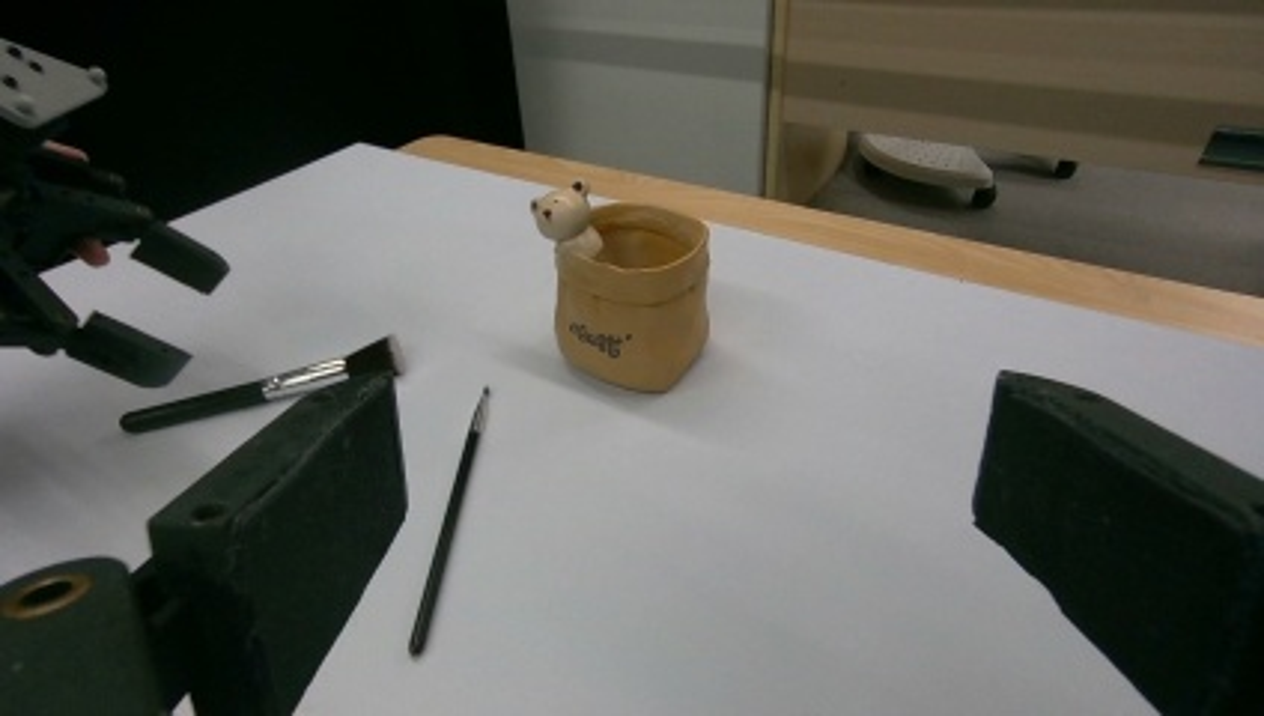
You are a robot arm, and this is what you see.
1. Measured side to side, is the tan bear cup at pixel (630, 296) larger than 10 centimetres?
Nope.
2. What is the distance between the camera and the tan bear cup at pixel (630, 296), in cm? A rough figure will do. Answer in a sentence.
The depth of the tan bear cup at pixel (630, 296) is 31 centimetres.
